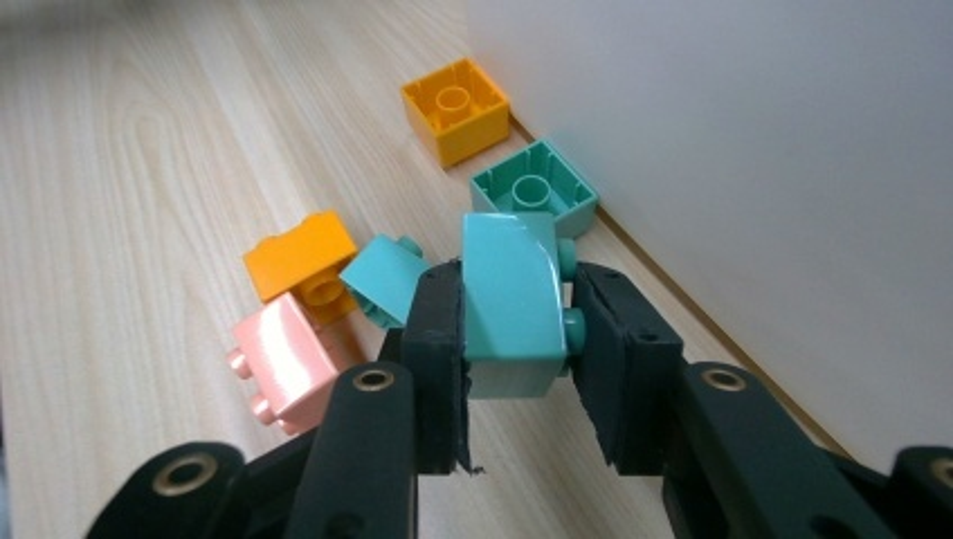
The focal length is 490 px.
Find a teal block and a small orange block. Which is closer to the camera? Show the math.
Teal block: at (531, 185), depth: about 16.9 cm
Small orange block: at (455, 102), depth: about 19.4 cm
Depths: 16.9 < 19.4
Closer: teal block
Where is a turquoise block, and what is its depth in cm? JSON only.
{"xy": [518, 261], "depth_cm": 10.0}
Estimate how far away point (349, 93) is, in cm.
22.6
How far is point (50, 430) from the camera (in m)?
0.16
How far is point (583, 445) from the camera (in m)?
0.14
